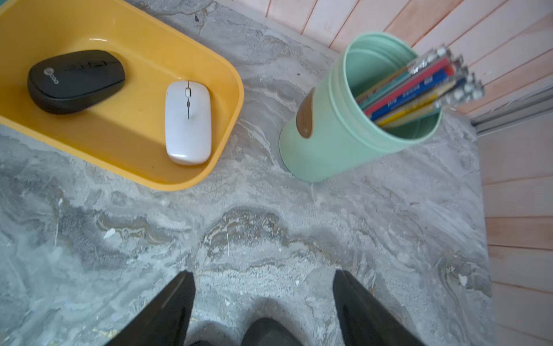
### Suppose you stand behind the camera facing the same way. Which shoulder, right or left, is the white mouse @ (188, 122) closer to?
Left

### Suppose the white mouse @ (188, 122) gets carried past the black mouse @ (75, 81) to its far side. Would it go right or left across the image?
Left

